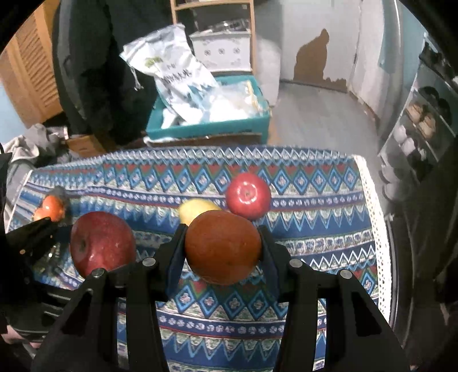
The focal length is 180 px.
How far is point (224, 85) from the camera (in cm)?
58.0
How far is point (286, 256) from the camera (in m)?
0.082
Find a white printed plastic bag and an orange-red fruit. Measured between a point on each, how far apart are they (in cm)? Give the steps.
White printed plastic bag: pixel (177, 77), depth ≈ 45.5 cm
Orange-red fruit: pixel (222, 247), depth ≈ 8.7 cm
Gap across the image ≈ 38.4 cm
Depth gap = 45.5 - 8.7 = 36.8 cm
Total distance = √(gap across the image² + depth gap²) = √(38.4² + 36.8²) = 53.2 cm
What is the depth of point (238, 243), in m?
0.087
